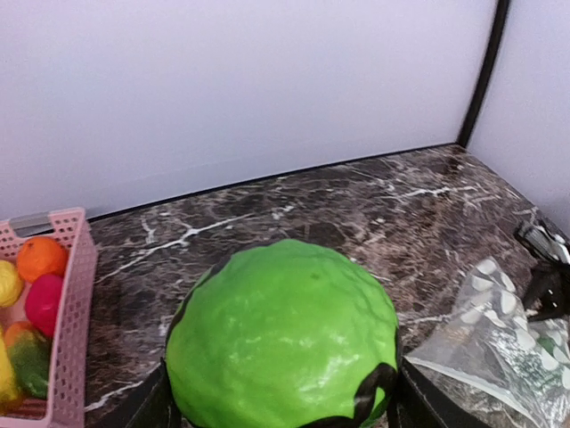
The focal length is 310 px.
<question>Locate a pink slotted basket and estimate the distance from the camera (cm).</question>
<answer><76, 294>, 30.4 centimeters</answer>
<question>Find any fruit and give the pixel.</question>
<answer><280, 352></answer>
